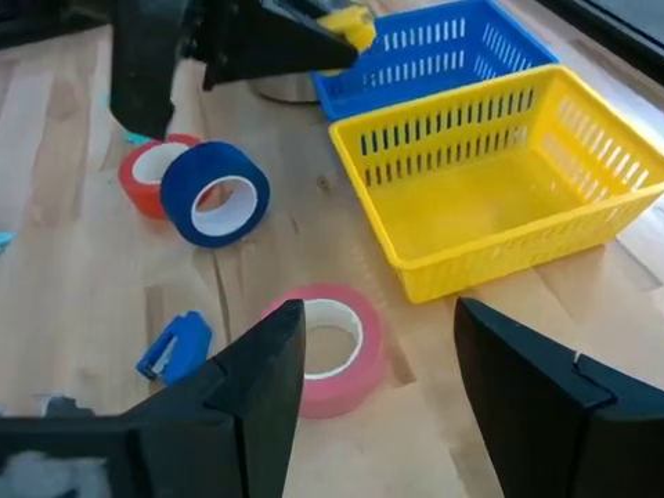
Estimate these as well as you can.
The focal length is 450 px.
**Which edge of the photo, right or left, is the blue tape roll at <213, 163> farther from?
A: left
B: right**
B

**If the picture were mirrored top-to-bottom, would the blue tape roll at <213, 163> then sit nearer the top edge than the pink tape roll at <339, 309>?
A: no
B: yes**
A

**Which direction would be a mistaken instruction for sliding from the pink tape roll at <339, 309> over to the blue tape roll at <213, 163> in this image, right or left?
A: right
B: left**
A

